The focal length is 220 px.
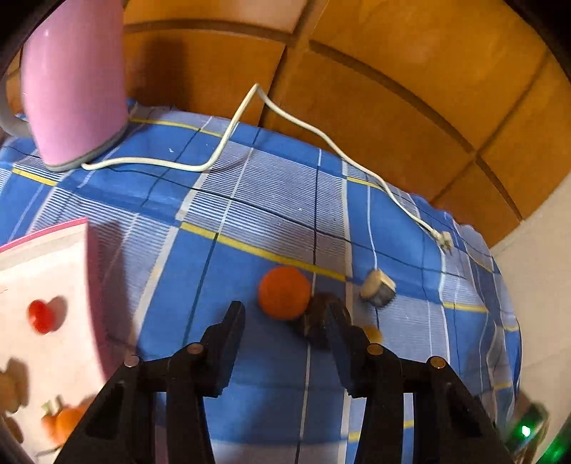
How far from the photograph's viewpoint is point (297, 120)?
0.249 metres

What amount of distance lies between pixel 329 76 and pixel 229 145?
0.178 meters

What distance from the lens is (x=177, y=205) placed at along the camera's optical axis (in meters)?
0.182

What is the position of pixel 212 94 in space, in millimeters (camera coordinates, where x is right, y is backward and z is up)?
(-111, -267, 241)

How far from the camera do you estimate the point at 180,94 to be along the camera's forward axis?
0.855 feet

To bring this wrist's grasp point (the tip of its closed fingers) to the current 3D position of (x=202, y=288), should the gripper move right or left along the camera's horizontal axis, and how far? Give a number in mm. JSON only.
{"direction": "left", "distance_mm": 62}

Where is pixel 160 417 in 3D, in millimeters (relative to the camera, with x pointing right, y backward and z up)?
(-81, -95, -111)

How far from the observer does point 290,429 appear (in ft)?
0.397

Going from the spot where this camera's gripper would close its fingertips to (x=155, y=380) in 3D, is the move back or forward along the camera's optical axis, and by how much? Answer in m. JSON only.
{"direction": "back", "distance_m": 0.076}

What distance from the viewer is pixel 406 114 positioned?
10.28 inches

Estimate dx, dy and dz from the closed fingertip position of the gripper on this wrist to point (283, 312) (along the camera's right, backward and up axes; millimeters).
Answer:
(0, -18, -10)

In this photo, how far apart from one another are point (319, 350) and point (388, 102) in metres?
0.346

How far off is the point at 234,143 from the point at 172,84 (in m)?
0.170

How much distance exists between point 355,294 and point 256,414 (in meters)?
0.144

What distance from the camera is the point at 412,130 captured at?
28.1cm

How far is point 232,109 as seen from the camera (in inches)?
11.42

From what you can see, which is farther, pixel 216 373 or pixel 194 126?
pixel 194 126

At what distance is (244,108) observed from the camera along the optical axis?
7.18 inches

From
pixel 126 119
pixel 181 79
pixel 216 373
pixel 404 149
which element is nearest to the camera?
pixel 216 373

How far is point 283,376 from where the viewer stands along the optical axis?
14.4cm

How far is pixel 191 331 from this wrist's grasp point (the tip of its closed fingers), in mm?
69

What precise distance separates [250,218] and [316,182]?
0.115 m

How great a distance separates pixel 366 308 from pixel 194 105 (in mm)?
379

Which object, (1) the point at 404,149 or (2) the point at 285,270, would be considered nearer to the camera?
(2) the point at 285,270

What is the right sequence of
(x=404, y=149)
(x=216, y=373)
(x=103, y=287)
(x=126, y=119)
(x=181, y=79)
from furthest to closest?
(x=404, y=149) > (x=181, y=79) > (x=126, y=119) > (x=103, y=287) > (x=216, y=373)

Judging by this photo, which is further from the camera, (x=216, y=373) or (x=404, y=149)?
(x=404, y=149)

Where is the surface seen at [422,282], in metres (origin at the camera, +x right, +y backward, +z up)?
(0.189, -0.254, -0.046)
